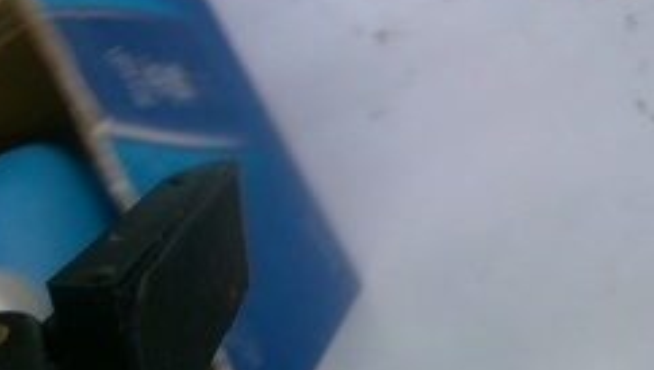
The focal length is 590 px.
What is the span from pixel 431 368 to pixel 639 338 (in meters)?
0.116

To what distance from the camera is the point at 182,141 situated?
0.705 ft

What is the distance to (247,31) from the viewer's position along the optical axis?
0.325 metres

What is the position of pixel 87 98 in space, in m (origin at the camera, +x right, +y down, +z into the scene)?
(-0.065, -0.024, 0.170)

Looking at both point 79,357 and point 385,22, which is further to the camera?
point 385,22

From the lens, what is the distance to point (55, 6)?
0.579 feet

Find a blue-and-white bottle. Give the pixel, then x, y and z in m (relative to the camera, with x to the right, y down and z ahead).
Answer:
(6, 222), at (-0.089, 0.010, 0.179)

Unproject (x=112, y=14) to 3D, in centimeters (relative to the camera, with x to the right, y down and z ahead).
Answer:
(-7.2, -5.8, 20.9)

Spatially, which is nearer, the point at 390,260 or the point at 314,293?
the point at 314,293

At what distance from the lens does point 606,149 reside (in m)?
0.293

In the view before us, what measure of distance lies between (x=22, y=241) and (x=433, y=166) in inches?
7.72

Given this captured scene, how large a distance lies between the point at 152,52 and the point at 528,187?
19.5cm

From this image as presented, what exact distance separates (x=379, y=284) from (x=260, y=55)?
0.465ft

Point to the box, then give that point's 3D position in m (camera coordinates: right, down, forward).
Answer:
(177, 85), at (-0.056, -0.039, 0.234)

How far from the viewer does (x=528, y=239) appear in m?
0.307

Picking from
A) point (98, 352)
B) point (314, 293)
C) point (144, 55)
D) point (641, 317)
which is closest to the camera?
point (98, 352)

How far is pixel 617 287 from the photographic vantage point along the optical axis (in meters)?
0.303

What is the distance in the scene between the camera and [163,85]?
223 mm

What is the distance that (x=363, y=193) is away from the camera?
0.321m
